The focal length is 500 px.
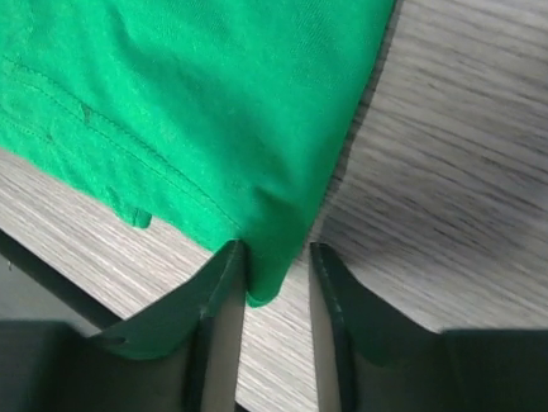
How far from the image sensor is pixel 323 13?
0.112 meters

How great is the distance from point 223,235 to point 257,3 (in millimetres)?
70

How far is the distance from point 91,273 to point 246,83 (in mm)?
147

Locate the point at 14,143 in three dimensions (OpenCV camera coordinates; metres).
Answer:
(-0.109, -0.026, 0.209)

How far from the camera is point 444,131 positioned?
4.51 inches

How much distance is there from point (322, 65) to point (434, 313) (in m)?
0.075

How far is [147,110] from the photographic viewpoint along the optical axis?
15.1 cm

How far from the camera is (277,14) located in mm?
118

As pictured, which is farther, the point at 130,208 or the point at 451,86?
the point at 130,208

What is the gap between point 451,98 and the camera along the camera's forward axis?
11.0 centimetres

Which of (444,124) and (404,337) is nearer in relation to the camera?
(404,337)

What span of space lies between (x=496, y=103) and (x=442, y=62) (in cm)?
1.5

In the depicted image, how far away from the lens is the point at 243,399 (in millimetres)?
211

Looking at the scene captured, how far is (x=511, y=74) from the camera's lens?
0.332 ft

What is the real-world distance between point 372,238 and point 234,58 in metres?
0.062

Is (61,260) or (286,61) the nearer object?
(286,61)

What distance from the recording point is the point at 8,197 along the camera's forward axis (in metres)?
0.252

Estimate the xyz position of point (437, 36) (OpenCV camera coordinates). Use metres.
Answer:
(0.036, -0.037, 0.106)

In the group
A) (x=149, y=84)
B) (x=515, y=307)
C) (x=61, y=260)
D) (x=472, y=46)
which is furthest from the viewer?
(x=61, y=260)

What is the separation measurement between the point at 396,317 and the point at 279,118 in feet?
0.208

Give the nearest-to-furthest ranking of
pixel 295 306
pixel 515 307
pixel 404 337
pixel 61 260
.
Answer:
pixel 404 337 < pixel 515 307 < pixel 295 306 < pixel 61 260

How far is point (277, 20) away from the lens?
0.388 feet

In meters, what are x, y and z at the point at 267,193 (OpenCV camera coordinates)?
(-0.002, -0.004, 0.141)
